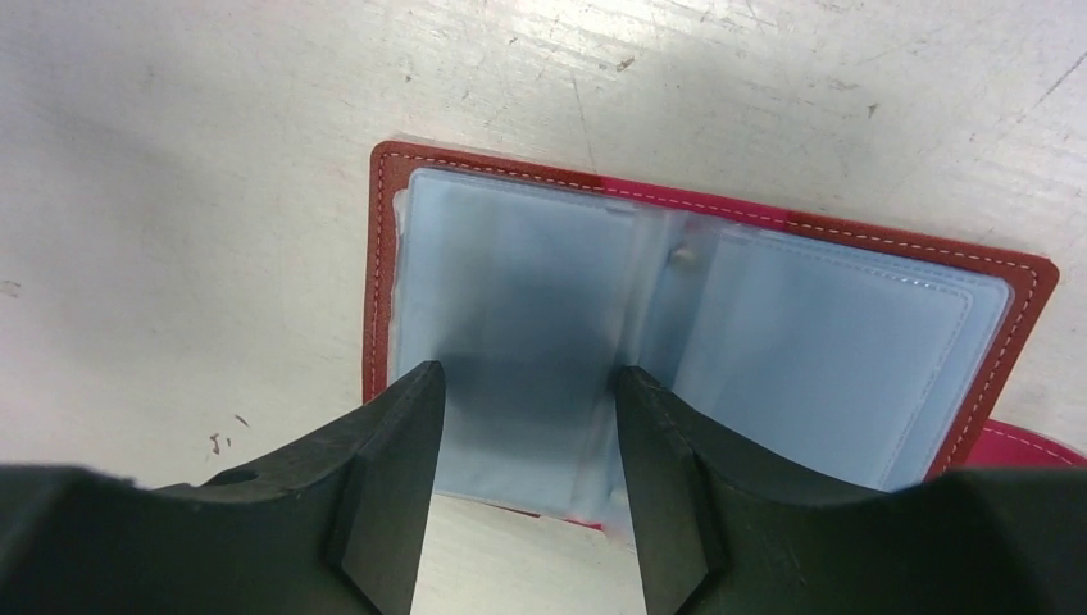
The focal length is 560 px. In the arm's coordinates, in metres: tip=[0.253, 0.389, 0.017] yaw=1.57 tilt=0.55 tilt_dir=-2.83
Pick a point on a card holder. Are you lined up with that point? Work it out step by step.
Card holder: at (832, 342)
Spot straight below the gripper: (530, 368)
Error right in the image ≈ 0.075 m
Error up in the image ≈ 0.013 m
Image right, in the arm's axes = (cos(yaw), sin(yaw)) = (cos(1.57), sin(1.57)) = (0.001, 1.000)
Image up, in the arm's axes = (-sin(yaw), cos(yaw)) = (-1.000, 0.001)
Move = error right × image right + error up × image up = 0.075 × (0.001, 1.000) + 0.013 × (-1.000, 0.001) = (-0.013, 0.075) m
Target = tip + move = (0.253, 0.389) + (-0.013, 0.075) = (0.240, 0.464) m
Distance to move = √((-0.013)² + 0.075²) = 0.076 m
Lined up (within 0.02 m)? 0.076 ≥ 0.02, so no
